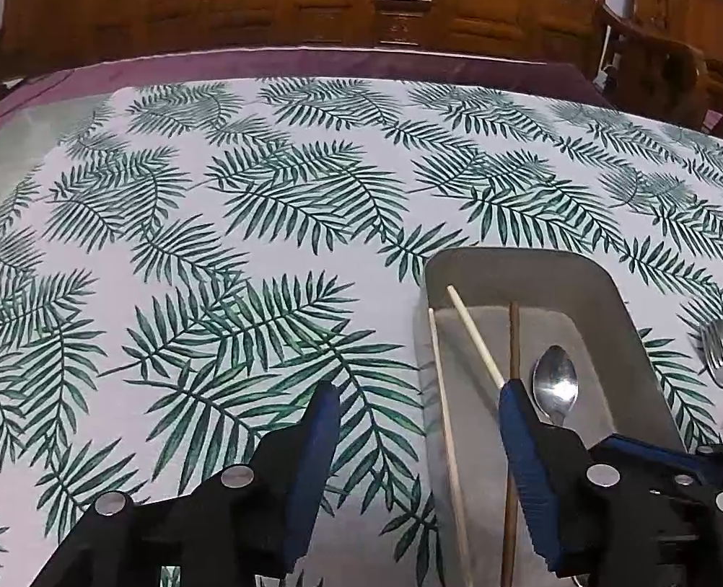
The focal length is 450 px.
Depth check: is the spot at column 80, row 428 in front of the spot at column 485, row 565 from the camera's point of view? (Y/N)

N

i need the depth for the spot at column 357, row 24
Use inches.

43.0 in

Estimate how far from the lens the spot at column 636, row 135 is. Use inches.

21.4 in

I'm trying to tell which is farther from the camera, the spot at column 659, row 412 or the spot at column 581, row 169.

The spot at column 581, row 169

What's the depth to the spot at column 246, row 233, in inches?

14.1 in

